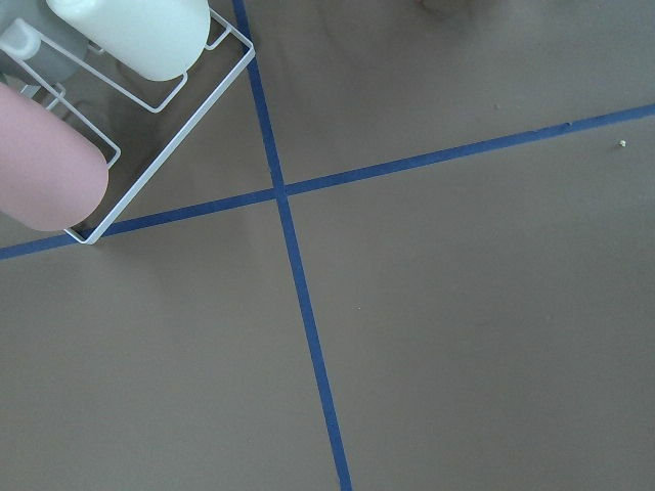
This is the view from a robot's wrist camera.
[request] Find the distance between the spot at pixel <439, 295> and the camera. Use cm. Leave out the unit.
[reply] 41.4
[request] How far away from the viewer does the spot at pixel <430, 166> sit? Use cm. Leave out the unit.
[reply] 42.1
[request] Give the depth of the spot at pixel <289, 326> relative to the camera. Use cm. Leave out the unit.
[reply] 41.0
